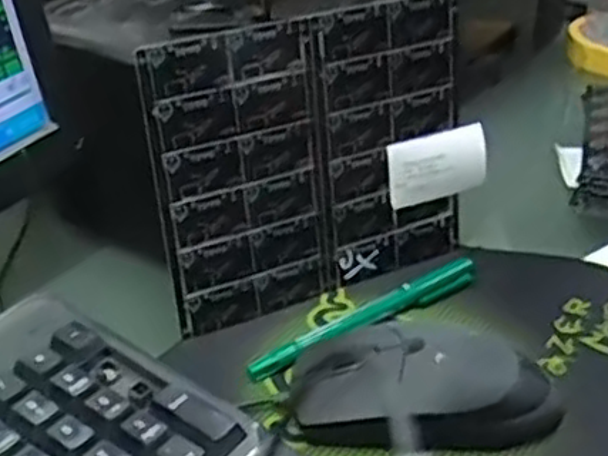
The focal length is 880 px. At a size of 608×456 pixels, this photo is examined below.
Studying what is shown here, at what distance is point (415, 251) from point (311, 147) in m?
0.094

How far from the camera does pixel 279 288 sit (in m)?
0.445

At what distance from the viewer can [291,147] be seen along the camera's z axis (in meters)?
0.417

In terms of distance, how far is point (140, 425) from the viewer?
1.089ft

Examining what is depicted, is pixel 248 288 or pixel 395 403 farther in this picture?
pixel 248 288

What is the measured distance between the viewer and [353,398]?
0.356 meters

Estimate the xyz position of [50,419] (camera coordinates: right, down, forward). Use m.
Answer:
(-0.097, 0.073, 0.331)

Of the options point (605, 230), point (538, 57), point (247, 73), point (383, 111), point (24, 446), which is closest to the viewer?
point (24, 446)

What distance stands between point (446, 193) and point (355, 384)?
0.146 metres

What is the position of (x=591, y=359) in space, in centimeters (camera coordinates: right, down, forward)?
(13.3, 6.1, 40.6)

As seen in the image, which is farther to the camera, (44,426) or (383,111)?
(383,111)

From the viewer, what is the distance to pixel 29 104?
0.415 meters

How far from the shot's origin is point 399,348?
1.208 ft

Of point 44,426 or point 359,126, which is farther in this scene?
point 359,126

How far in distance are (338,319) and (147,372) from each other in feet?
0.360

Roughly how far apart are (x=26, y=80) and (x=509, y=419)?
266mm

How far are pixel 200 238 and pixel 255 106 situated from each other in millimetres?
67

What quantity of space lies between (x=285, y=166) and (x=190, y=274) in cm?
6.9

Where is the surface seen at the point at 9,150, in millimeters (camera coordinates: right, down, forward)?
(-139, -37, 411)

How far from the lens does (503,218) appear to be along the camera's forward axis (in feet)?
2.514

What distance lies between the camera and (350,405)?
35.5cm

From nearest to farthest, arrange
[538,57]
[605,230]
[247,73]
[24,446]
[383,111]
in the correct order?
1. [24,446]
2. [247,73]
3. [383,111]
4. [605,230]
5. [538,57]

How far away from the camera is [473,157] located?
18.19 inches
